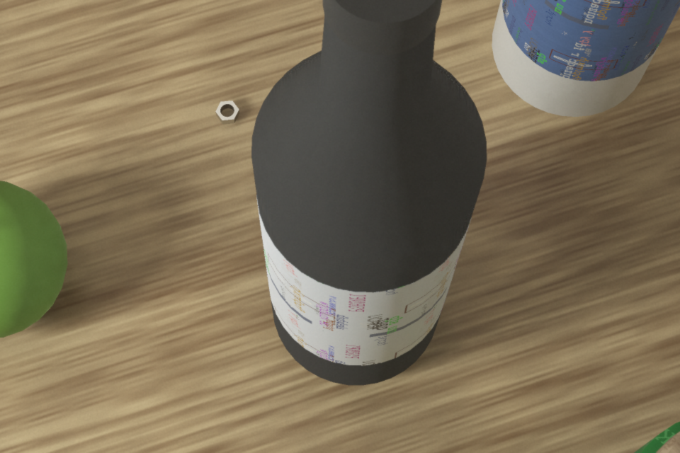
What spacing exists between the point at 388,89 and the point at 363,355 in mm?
207

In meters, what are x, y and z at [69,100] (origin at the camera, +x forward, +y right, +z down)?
(0.636, -0.129, -0.060)

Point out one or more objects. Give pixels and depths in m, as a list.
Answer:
- bottle (365,190): 0.394 m

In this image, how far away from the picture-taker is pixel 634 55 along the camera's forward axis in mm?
582

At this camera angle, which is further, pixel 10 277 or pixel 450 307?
pixel 450 307

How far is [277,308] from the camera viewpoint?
548 millimetres

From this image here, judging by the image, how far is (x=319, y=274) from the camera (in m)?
0.444

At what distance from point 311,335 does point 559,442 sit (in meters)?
0.133

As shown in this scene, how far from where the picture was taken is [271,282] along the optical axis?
521 millimetres

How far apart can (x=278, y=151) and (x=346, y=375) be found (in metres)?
0.189

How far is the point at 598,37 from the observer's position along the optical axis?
1.832 feet

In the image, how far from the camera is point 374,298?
0.458 m

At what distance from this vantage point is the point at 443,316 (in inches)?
23.78

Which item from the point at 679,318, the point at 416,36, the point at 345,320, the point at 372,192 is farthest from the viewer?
the point at 679,318

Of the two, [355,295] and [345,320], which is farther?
[345,320]

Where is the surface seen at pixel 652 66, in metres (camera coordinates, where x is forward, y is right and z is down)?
(0.646, 0.151, -0.078)

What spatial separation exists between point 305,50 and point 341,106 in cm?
28.3

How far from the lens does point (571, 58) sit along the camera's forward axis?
581 millimetres
